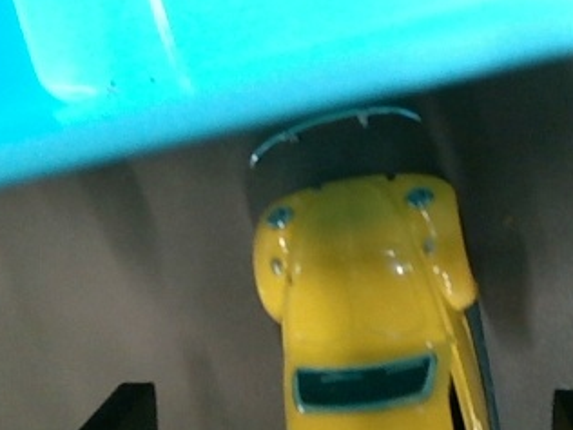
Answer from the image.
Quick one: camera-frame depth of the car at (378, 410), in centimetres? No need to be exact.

15

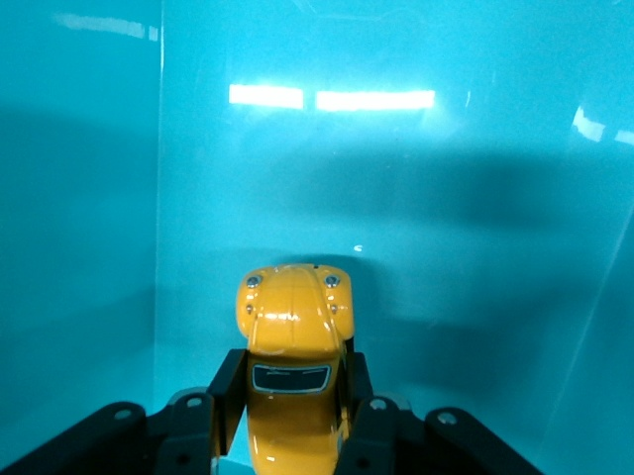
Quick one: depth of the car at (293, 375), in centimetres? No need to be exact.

14

